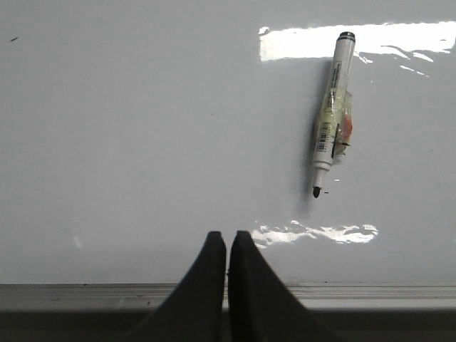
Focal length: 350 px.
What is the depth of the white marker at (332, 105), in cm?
28.2
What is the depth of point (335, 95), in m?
0.271
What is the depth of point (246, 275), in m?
0.085
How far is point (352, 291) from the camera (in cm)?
25.7
